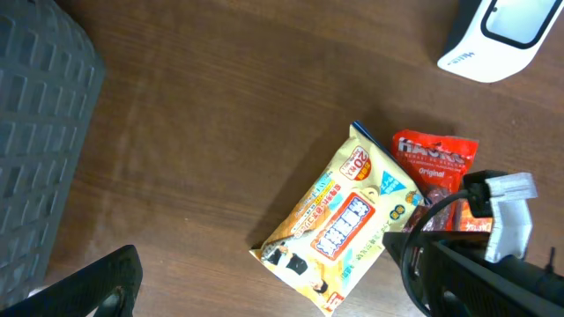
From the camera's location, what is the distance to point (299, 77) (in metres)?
0.375

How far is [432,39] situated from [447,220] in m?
0.245

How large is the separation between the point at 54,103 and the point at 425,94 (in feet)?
1.395

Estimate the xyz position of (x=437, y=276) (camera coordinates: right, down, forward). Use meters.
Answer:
(0.047, 0.035, 0.085)

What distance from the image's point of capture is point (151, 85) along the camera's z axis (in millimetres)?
359

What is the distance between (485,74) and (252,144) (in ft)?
1.051

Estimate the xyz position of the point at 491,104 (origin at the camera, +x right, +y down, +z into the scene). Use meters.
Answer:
(0.294, -0.077, 0.399)

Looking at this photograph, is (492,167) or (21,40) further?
(492,167)

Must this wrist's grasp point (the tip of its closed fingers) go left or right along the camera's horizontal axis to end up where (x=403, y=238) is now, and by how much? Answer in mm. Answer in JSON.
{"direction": "right", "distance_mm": 128}

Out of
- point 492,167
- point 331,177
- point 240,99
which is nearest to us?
point 331,177

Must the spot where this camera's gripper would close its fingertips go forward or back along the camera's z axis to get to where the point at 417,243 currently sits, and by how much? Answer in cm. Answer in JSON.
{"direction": "forward", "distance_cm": 18.4}

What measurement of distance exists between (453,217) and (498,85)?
20.2 cm

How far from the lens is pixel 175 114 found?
362 millimetres

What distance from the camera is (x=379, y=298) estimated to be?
15.51 inches

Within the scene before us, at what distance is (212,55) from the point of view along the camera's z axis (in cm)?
36.5

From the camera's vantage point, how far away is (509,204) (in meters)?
0.239

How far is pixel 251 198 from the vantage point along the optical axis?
37.4 cm

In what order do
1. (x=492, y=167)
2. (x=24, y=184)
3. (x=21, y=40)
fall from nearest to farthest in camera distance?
1. (x=21, y=40)
2. (x=24, y=184)
3. (x=492, y=167)

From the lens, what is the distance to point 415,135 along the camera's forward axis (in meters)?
0.361

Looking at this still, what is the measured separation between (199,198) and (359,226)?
20.4cm

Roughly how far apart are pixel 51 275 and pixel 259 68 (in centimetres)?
36.9

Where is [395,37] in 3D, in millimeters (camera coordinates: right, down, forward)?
(152, -165, 385)

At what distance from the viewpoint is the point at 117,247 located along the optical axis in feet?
1.182

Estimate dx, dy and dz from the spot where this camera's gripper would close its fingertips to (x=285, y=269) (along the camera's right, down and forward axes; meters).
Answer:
(0.005, 0.101, 0.252)

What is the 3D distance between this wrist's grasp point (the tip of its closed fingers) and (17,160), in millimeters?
254

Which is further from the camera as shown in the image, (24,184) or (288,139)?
(288,139)

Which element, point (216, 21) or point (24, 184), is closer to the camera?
point (24, 184)
